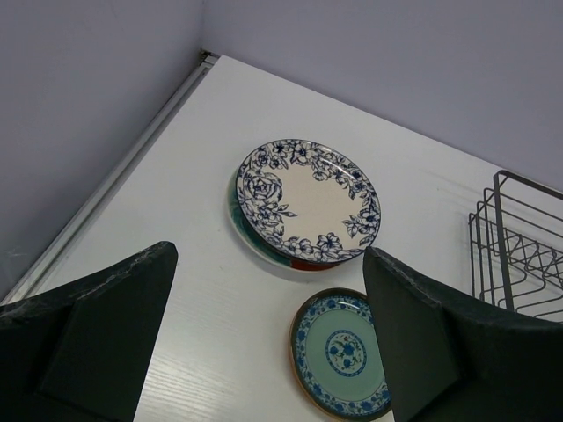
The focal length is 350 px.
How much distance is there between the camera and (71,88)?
1.283ft

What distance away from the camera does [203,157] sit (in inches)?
21.29

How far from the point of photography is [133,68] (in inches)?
19.62

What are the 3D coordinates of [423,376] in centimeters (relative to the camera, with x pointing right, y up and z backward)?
(3.5, -4.0, -8.5)

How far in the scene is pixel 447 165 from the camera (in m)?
0.691

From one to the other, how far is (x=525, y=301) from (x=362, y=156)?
35.7 centimetres

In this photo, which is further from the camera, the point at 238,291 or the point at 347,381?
the point at 238,291

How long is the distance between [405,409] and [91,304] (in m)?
0.090

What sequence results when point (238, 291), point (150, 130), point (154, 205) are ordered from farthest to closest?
1. point (150, 130)
2. point (154, 205)
3. point (238, 291)

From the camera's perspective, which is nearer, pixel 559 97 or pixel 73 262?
pixel 73 262

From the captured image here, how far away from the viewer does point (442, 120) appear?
70.6 cm

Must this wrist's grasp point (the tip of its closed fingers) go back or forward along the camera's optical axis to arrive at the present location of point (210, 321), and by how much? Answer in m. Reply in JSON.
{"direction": "forward", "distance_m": 0.259}

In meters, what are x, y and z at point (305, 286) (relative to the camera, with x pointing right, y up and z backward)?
(0.032, -0.096, -0.464)

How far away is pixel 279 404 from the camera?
378 millimetres

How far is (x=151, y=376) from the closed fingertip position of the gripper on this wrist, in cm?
29.4

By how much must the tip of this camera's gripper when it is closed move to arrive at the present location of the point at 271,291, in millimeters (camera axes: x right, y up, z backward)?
(-7, -83, -299)

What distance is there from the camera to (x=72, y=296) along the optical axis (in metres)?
0.086

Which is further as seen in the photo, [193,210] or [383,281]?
[193,210]

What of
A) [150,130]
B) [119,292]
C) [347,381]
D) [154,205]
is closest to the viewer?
[119,292]

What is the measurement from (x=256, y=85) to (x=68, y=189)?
15.48 inches

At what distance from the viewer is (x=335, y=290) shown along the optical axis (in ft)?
1.455

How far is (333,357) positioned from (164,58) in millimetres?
535

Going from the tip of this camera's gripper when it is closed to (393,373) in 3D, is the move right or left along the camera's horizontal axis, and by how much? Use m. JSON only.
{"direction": "right", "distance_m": 0.041}

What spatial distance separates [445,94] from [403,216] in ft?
0.899

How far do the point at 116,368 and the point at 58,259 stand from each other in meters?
0.380

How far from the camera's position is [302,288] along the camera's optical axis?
1.512 ft

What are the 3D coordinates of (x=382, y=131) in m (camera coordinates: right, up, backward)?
(0.203, 0.167, -0.696)
